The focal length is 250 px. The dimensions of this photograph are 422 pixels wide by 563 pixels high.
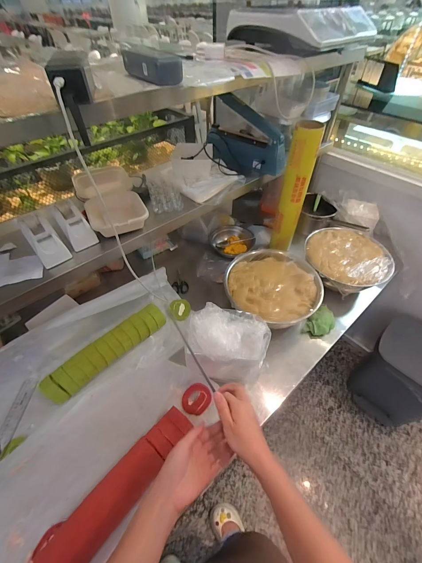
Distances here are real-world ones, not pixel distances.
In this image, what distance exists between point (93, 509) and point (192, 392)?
29.5cm

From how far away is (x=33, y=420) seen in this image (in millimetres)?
678

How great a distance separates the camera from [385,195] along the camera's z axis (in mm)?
1104

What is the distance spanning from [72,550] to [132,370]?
0.341 metres

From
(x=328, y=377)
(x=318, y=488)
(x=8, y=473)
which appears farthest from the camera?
(x=328, y=377)

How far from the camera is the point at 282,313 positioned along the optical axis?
74.7cm

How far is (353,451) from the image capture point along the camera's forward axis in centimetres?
128.0

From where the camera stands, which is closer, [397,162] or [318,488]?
[318,488]

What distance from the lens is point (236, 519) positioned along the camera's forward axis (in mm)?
1110

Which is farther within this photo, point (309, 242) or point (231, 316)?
point (309, 242)

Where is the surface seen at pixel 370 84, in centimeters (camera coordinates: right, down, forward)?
(81.8, -101.1, 130.7)

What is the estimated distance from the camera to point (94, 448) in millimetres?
612

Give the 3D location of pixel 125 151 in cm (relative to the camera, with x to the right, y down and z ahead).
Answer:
(-40.9, -61.9, 121.5)

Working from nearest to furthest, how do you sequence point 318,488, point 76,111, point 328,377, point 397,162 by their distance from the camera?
1. point 76,111
2. point 318,488
3. point 397,162
4. point 328,377

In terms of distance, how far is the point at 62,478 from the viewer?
22.26 inches

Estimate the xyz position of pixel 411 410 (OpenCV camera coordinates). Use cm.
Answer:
(109.7, 70.6, 139.6)

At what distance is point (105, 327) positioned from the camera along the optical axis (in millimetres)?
823

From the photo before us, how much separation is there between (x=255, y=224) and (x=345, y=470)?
126.9 centimetres

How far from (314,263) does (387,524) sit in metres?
1.228

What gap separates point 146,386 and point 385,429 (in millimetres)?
1385

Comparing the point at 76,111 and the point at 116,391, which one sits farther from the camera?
the point at 116,391

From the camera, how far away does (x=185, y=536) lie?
1.104 m

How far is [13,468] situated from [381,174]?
5.021 feet
